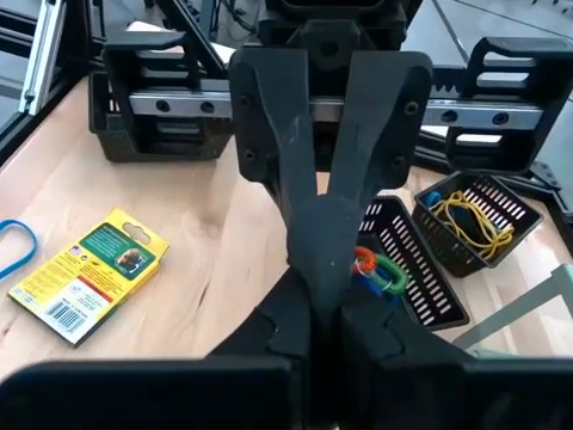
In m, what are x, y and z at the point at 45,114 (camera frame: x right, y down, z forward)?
(-0.288, -0.121, 0.455)

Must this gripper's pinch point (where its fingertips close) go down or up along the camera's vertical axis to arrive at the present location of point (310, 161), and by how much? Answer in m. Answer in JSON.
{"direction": "up", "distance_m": 0.034}

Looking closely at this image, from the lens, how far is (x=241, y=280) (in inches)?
14.83

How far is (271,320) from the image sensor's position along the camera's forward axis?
0.231 ft

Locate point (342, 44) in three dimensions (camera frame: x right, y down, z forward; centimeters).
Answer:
(2.2, -6.8, 15.5)

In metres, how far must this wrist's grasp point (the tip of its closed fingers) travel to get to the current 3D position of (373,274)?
0.292

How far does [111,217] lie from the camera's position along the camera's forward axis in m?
0.365

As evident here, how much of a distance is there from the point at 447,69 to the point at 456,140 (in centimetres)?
3.8

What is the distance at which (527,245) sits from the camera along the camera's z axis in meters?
0.534

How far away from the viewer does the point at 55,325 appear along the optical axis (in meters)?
0.293

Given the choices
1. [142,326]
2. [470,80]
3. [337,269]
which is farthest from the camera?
[142,326]

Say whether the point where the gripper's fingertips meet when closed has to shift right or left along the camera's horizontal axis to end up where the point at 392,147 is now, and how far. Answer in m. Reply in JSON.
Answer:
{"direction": "right", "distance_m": 0.034}

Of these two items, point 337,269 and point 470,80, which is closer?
point 337,269

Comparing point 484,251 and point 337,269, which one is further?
point 484,251

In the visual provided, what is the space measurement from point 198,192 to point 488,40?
0.342 m

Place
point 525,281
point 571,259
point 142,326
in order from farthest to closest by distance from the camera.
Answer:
point 571,259 > point 525,281 > point 142,326

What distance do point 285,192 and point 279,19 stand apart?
85 millimetres

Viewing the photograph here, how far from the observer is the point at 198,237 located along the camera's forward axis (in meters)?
0.396

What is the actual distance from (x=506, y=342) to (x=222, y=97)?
407 mm

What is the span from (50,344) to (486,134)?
32.5 centimetres

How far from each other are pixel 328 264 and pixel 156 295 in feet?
0.927

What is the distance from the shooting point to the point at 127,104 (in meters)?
0.167

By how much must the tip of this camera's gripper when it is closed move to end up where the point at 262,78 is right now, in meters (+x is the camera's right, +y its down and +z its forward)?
(-0.017, -0.066, 0.028)

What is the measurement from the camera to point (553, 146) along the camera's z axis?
2650mm

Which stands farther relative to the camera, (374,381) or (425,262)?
(425,262)

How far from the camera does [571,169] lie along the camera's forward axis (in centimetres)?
249.6

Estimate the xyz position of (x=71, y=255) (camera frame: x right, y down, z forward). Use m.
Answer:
(-0.188, 0.035, 0.333)
